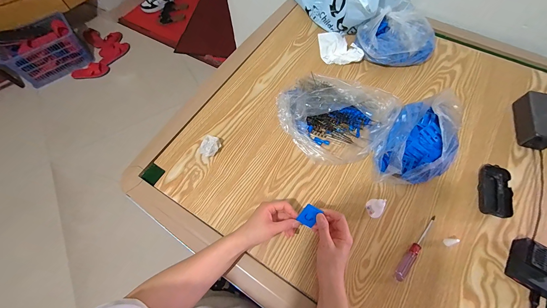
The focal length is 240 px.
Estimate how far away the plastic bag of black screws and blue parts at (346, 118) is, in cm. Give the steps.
Opposite edges: (276, 104), (401, 104)
Actual size ≈ 29.7 cm
Size in the image = 401 − 276 = 125 px
Depth = focal length × actual size / size in the image = 240 × 29.7 / 125 = 57.0 cm
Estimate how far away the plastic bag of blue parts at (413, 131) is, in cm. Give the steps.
Opposite edges: (417, 102), (417, 184)
Actual size ≈ 17.1 cm
Size in the image = 184 − 102 = 82 px
Depth = focal length × actual size / size in the image = 240 × 17.1 / 82 = 50.0 cm
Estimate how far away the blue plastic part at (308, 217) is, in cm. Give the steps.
Opposite edges: (315, 207), (302, 225)
Actual size ≈ 4.1 cm
Size in the image = √((315 − 302)² + (225 − 207)²) = 22 px
Depth = focal length × actual size / size in the image = 240 × 4.1 / 22 = 44.7 cm
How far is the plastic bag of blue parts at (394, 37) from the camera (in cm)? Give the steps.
Opposite edges: (355, 34), (434, 34)
Actual size ≈ 21.3 cm
Size in the image = 434 − 355 = 79 px
Depth = focal length × actual size / size in the image = 240 × 21.3 / 79 = 64.7 cm
